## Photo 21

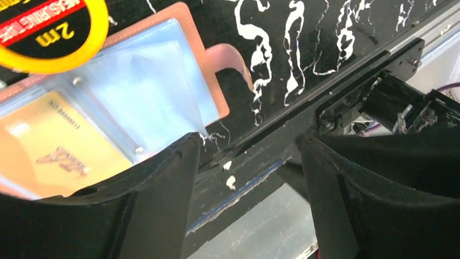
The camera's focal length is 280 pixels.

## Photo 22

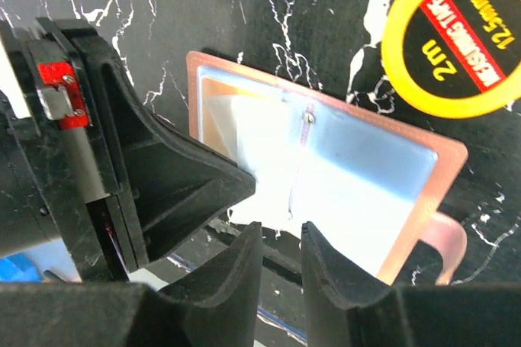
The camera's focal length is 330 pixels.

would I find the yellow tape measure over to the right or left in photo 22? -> right
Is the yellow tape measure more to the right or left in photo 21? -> left
